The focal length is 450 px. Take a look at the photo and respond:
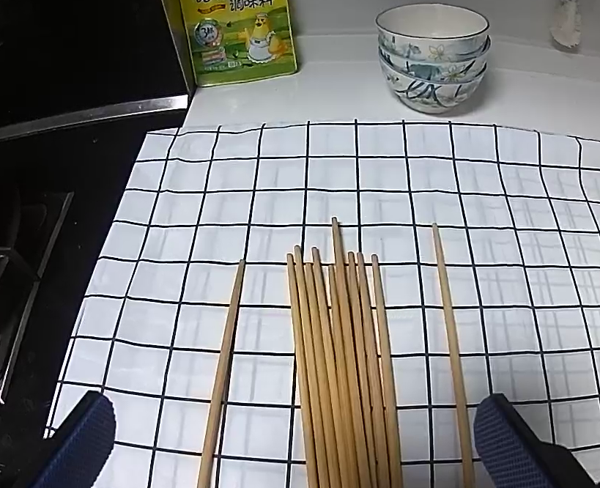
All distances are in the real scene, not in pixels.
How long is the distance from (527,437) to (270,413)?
23.5 cm

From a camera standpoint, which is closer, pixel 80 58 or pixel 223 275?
pixel 223 275

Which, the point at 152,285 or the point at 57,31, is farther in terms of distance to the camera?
the point at 57,31

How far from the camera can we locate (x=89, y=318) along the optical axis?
33.6cm

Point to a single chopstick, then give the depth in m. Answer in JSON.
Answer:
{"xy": [215, 409], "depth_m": 0.294}

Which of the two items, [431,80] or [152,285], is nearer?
[152,285]

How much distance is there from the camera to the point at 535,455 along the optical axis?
0.08m

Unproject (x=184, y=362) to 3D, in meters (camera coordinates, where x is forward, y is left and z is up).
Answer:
(0.320, 0.086, -0.088)

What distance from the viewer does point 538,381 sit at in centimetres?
29.0

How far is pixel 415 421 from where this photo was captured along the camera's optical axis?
28.3 cm

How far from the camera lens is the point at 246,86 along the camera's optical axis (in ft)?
1.73

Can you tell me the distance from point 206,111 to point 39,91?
234 mm

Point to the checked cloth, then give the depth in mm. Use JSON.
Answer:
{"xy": [516, 234], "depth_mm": 369}

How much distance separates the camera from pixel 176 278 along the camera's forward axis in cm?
36.4

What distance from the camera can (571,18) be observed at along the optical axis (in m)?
0.44

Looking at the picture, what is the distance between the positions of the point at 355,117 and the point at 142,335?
315 mm

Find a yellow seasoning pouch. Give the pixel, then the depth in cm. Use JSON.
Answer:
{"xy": [241, 14], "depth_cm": 48.2}

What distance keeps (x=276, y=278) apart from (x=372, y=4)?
1.190 ft

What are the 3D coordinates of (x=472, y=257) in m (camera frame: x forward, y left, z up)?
(0.358, -0.145, -0.010)

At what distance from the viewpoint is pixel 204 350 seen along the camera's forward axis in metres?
0.33
